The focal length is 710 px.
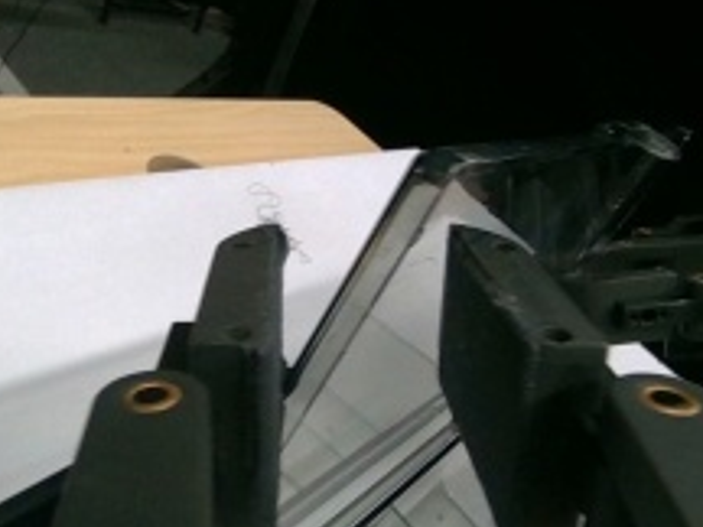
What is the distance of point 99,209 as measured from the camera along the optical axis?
1.045ft

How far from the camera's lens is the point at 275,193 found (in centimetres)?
41.8

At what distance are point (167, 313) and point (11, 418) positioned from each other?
0.085 meters

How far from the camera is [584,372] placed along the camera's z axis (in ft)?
0.253

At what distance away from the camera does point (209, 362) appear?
7.5cm

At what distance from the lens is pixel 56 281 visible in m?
0.272

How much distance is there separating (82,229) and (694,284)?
240 millimetres

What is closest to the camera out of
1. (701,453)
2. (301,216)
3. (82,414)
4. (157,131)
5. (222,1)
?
(701,453)

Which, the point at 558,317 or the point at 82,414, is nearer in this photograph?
the point at 558,317

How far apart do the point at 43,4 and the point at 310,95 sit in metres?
1.026

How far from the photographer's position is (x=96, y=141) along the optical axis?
401 mm

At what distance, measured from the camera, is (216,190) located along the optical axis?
0.386 metres

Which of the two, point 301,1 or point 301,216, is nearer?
point 301,216

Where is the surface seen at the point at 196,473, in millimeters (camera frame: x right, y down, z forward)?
(-13, 17, 58)

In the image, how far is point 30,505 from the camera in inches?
2.41

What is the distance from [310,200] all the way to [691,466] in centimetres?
38.1

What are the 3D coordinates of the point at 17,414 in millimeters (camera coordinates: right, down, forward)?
(-107, 49, 221)

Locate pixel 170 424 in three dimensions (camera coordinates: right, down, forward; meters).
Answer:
(-0.016, 0.014, 0.063)

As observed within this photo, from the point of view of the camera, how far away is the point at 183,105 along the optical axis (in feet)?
1.609

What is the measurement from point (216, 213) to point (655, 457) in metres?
0.325

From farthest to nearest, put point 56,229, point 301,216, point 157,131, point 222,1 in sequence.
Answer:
1. point 222,1
2. point 157,131
3. point 301,216
4. point 56,229

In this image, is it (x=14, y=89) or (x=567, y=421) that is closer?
(x=567, y=421)
